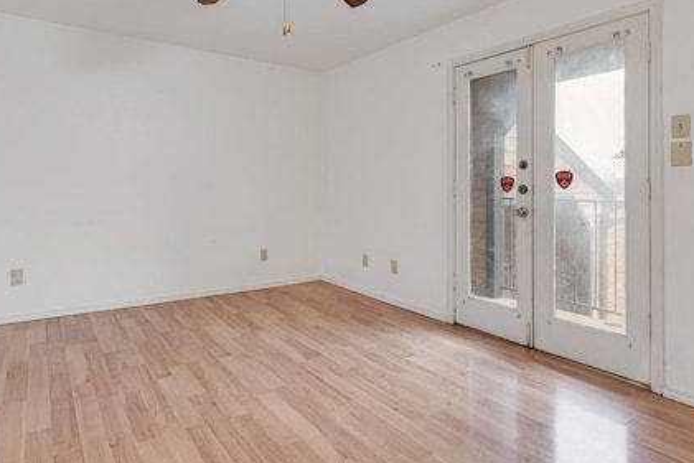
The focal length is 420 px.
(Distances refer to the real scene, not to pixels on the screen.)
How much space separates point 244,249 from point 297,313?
3.44 ft

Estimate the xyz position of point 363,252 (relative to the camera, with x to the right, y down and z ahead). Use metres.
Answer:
(0.13, 0.19, 4.25)

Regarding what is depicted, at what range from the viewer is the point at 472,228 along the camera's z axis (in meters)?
3.32

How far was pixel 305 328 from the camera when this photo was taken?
3.20 meters

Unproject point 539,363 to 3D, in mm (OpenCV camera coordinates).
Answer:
(1135, 775, 2796)

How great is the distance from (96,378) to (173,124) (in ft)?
7.53

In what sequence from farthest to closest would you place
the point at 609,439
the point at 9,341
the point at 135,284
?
the point at 135,284, the point at 9,341, the point at 609,439

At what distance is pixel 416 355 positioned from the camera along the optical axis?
283 cm

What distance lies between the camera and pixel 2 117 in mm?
2816

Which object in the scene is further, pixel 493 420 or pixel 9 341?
pixel 9 341

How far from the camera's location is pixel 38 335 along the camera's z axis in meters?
2.81

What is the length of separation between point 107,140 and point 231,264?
64.8 inches

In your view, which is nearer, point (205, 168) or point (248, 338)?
point (248, 338)

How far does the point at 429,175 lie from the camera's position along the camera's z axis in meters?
3.53

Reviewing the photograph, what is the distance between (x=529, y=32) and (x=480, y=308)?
196 centimetres

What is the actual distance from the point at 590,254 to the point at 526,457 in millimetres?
1354

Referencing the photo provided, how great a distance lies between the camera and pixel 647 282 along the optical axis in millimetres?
2502

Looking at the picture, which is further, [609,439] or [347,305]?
[347,305]

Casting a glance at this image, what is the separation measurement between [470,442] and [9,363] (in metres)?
2.59

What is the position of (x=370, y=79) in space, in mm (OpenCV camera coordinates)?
(203, -1512, 4029)

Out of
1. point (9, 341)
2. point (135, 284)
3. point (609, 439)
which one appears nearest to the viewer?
point (609, 439)

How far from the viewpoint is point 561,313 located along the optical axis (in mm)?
2873

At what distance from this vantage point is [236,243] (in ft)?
13.6
